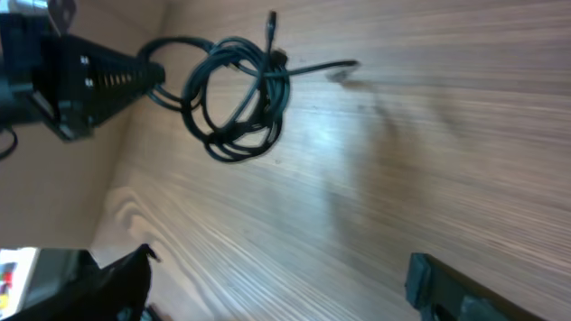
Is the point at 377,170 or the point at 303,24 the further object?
the point at 303,24

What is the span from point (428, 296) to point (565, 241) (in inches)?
9.85

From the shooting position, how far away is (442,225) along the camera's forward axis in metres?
0.302

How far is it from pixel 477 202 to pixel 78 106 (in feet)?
1.199

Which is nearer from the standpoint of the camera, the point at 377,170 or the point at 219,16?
the point at 377,170

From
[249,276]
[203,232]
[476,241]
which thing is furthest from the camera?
[203,232]

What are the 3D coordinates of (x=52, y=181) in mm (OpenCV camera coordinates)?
(-613, 56, 761)

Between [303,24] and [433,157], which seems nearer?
[433,157]

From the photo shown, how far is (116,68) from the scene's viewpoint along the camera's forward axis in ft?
0.812

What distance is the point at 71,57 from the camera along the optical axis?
0.743 ft

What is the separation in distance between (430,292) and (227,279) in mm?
448

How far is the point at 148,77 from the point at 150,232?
502 mm

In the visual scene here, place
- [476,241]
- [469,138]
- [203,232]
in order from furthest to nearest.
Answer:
[203,232]
[469,138]
[476,241]

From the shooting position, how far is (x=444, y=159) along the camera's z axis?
313mm

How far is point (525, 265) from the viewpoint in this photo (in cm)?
25.6

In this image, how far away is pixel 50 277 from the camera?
2.087 m

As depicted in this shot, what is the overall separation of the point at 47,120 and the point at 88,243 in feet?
2.630

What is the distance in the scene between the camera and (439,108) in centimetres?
32.7

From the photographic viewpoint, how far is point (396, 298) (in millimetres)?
315

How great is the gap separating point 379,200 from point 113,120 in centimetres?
80.0

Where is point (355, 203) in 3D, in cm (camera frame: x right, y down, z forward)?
(8.8, 5.4, 36.7)

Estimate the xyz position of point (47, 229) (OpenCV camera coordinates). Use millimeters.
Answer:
(-639, 186, 775)

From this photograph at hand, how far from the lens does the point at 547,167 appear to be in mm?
260
